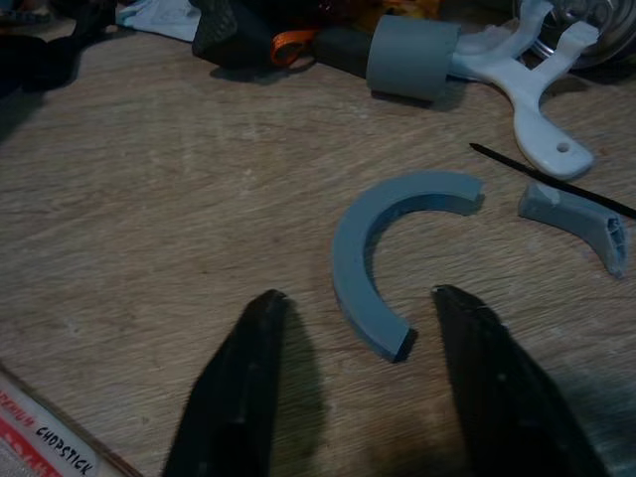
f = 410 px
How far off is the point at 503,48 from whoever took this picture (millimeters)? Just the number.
165
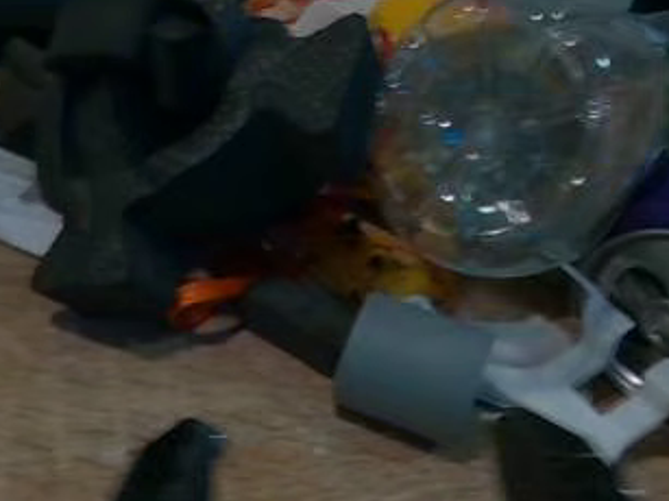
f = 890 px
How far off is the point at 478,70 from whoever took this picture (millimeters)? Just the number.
202
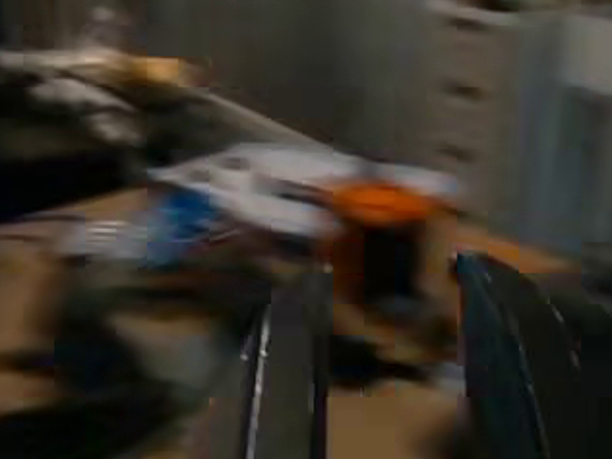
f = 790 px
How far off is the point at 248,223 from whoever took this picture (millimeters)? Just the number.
684
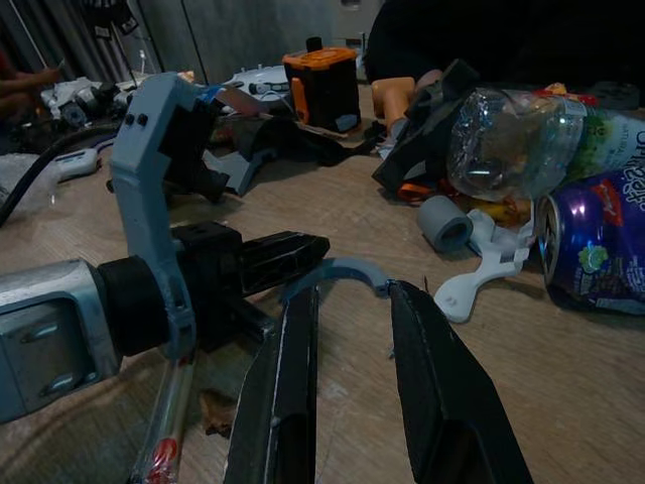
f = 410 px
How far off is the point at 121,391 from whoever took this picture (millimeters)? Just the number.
231
